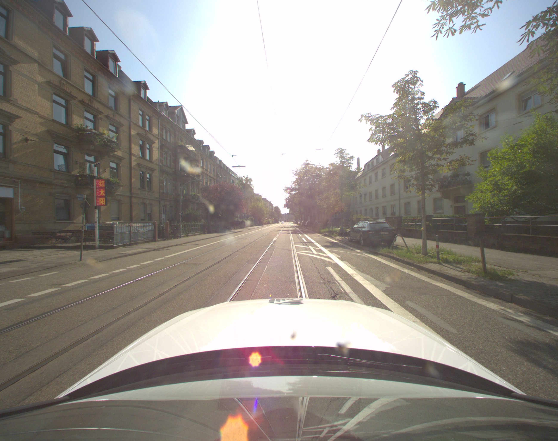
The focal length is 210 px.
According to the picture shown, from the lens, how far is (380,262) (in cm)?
762

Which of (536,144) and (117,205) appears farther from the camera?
(117,205)

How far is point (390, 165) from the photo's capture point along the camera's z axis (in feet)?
25.7

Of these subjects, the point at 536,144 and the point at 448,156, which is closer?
the point at 448,156

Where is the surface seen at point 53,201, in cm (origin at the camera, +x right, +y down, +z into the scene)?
(-1643, -129, 1495)

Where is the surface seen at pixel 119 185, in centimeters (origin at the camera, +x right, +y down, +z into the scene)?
(-1627, -329, 2074)

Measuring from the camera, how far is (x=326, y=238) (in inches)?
732

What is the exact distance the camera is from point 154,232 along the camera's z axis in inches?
663

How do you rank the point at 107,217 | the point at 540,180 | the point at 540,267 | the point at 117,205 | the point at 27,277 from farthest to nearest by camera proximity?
the point at 117,205
the point at 107,217
the point at 540,180
the point at 27,277
the point at 540,267

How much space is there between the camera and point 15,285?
5.58 meters

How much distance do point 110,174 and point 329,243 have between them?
21.9m

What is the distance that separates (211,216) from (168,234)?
28127 millimetres

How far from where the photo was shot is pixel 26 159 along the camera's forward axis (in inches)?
526

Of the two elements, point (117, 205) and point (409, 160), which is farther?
point (117, 205)

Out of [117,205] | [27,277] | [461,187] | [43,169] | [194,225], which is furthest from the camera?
[194,225]

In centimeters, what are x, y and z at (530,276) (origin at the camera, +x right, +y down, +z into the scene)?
(609, 138, 513)

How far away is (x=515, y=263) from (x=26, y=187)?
2472 centimetres

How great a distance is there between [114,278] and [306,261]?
5941mm

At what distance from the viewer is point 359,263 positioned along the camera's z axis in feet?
24.7

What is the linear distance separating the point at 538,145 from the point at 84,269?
736 inches

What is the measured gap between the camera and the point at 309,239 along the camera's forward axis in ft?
58.0

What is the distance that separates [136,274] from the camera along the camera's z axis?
6.38m

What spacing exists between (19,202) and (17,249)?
288 cm
